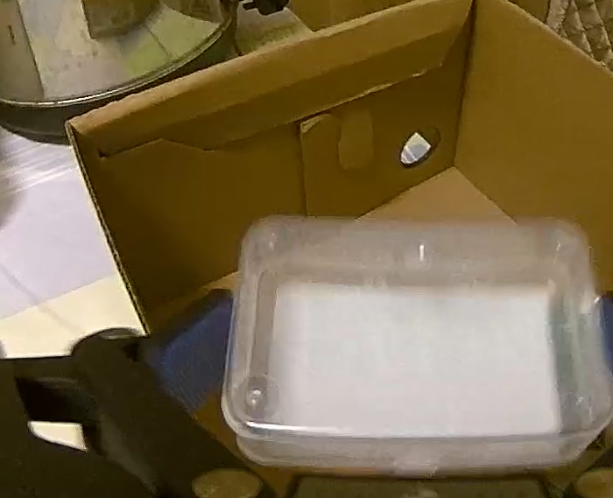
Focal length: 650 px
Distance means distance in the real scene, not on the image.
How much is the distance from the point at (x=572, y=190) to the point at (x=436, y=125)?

3.5 in

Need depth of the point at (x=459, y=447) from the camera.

4.7 in

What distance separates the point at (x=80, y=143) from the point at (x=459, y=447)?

7.6 in

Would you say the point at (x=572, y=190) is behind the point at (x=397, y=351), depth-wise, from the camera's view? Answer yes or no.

Yes

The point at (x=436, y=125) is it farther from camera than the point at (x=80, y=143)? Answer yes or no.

Yes

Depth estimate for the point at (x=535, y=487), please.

2.5 in

